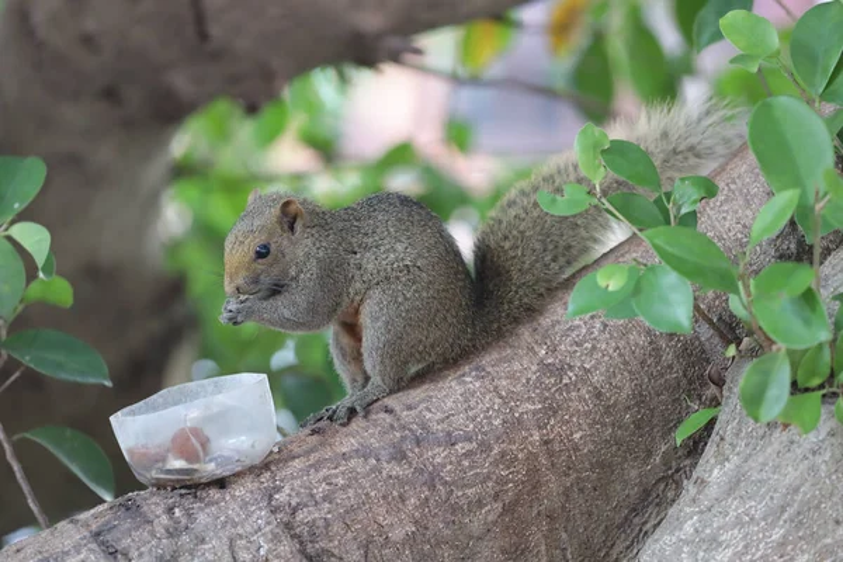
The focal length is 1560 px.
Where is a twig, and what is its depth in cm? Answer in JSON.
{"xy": [512, 86], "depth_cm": 127.2}
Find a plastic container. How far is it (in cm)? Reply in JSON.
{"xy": [198, 430], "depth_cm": 76.8}
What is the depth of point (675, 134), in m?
0.902
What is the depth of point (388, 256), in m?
0.932
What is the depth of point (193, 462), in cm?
75.9
